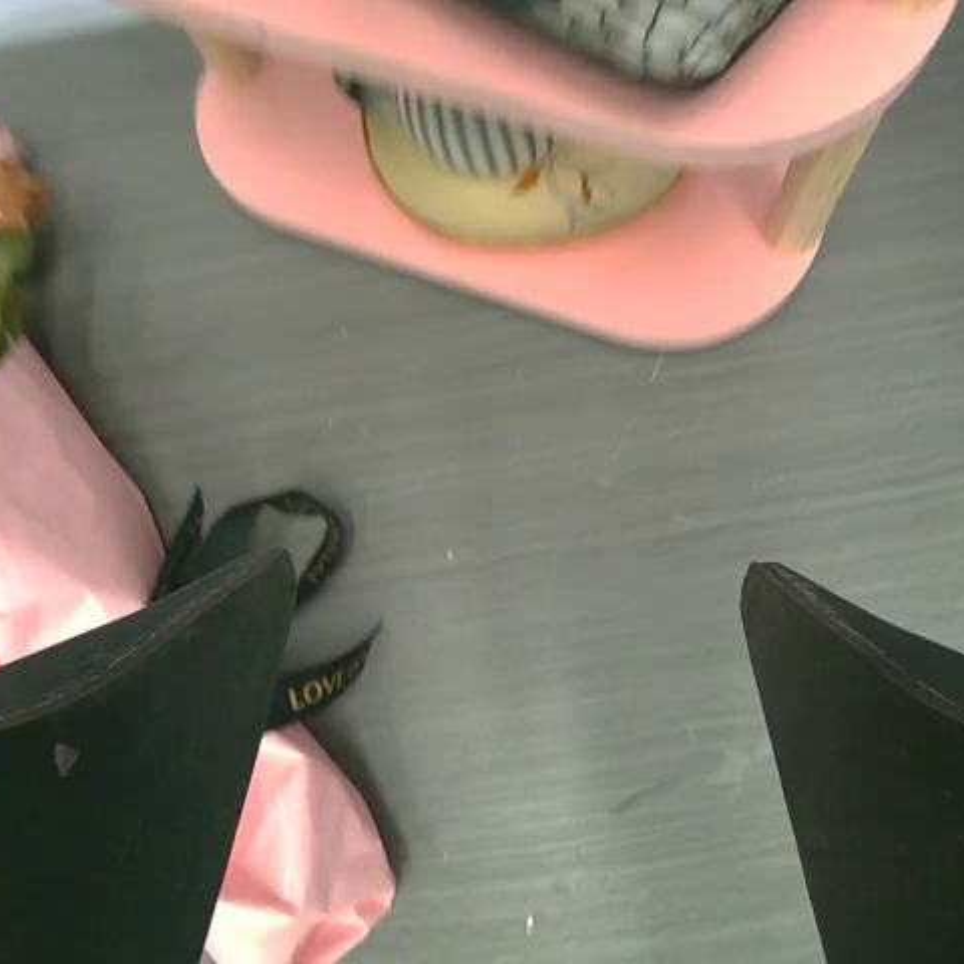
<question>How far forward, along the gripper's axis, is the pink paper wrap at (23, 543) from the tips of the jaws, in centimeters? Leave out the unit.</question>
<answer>11.6</answer>
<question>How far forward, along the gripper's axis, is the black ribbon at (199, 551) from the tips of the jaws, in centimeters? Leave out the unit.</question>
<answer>15.2</answer>
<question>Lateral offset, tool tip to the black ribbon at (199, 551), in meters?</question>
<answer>left: 0.169</answer>
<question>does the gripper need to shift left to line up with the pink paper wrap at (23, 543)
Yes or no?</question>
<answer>Yes.</answer>
